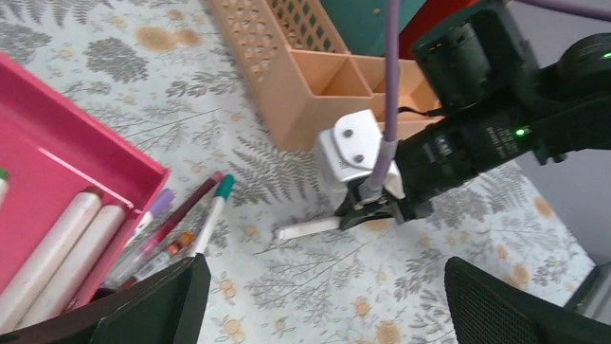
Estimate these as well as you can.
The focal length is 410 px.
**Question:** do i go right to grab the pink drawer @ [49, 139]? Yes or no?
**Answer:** no

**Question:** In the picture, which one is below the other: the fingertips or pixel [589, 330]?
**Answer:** pixel [589, 330]

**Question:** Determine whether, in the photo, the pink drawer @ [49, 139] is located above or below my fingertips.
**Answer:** above

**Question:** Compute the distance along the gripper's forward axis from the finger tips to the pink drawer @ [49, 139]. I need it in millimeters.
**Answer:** approximately 88 millimeters

